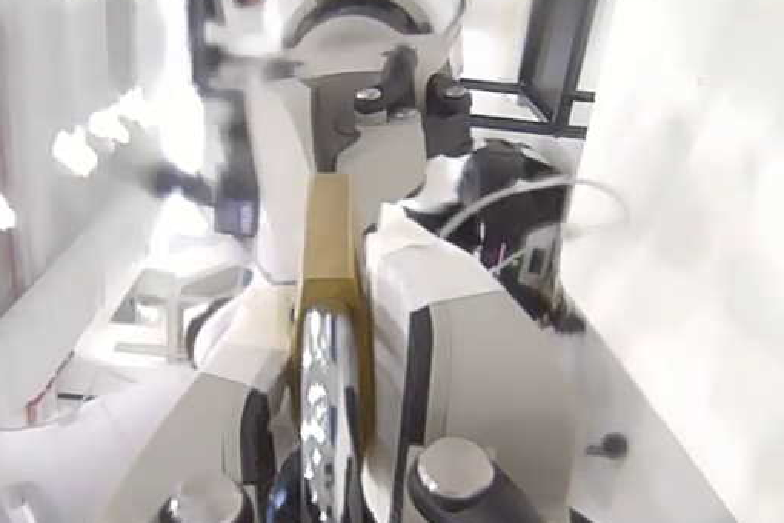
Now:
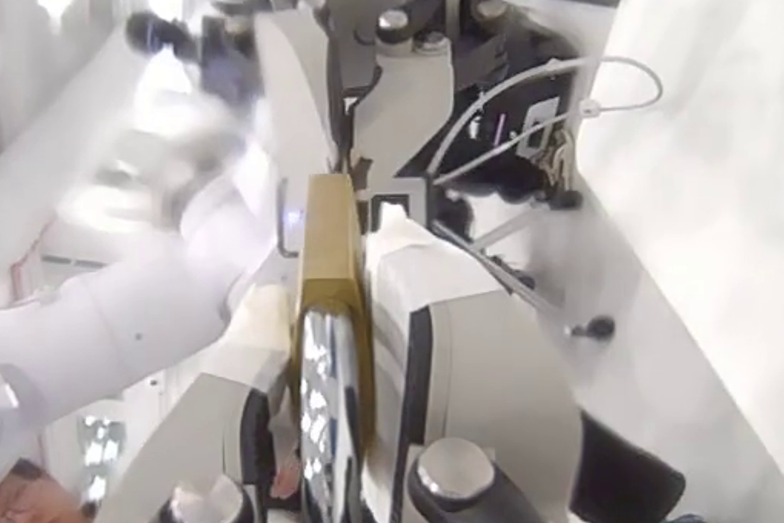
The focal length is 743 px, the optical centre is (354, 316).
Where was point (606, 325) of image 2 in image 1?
[618, 443]
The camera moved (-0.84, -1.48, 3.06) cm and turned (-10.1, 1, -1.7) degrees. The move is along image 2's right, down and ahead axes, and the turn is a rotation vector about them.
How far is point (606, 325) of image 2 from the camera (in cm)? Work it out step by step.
Match in image 1: (618, 443)
Lens distortion: small
With the camera's turn undone = (618, 443) rotated by (10.1, -1, 1.7) degrees = (598, 318)
Parallax in x = 598 - 606 = -8 px, too small to triangulate
Estimated depth ~ 204.0 cm
